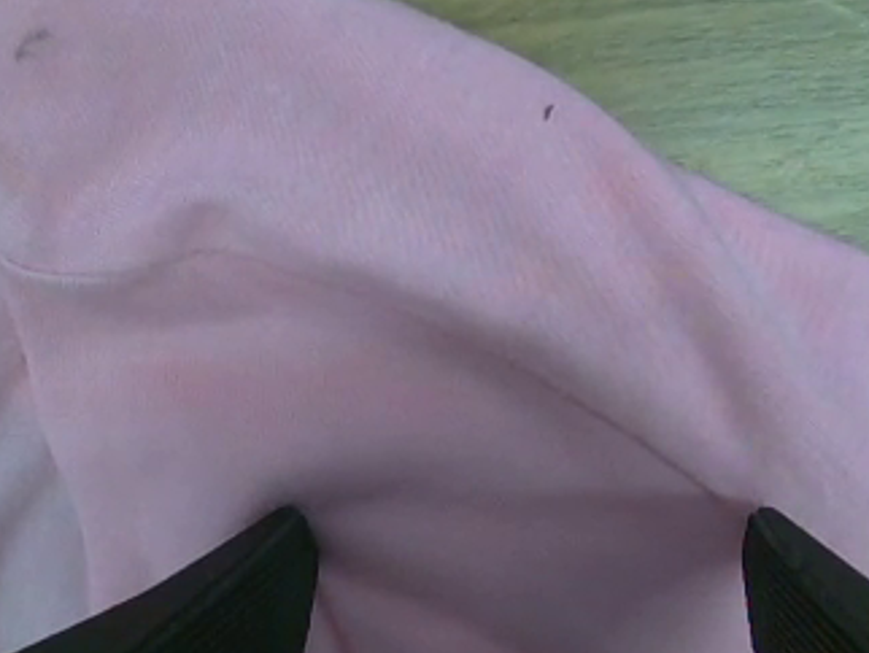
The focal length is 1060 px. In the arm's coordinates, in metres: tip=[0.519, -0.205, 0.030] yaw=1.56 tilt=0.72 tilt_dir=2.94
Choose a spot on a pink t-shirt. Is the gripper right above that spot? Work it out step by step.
Pink t-shirt: pixel (171, 238)
Where the gripper would land: (520, 531)
Gap right in the picture ≈ -0.044 m
Gap up in the picture ≈ 0.042 m
Picture right, in the arm's axes = (cos(yaw), sin(yaw)) = (cos(1.56), sin(1.56)) = (0.011, 1.000)
Picture up, in the arm's axes = (-sin(yaw), cos(yaw)) = (-1.000, 0.011)
Move = gap right × picture right + gap up × picture up = -0.044 × (0.011, 1.000) + 0.042 × (-1.000, 0.011) = (-0.042, -0.044) m
Goal = tip + move = (0.519, -0.205) + (-0.042, -0.044) = (0.477, -0.249) m
Distance to move = √((-0.042)² + (-0.044)²) = 0.061 m
Lined up (within 0.02 m)? 0.061 ≥ 0.02, so no
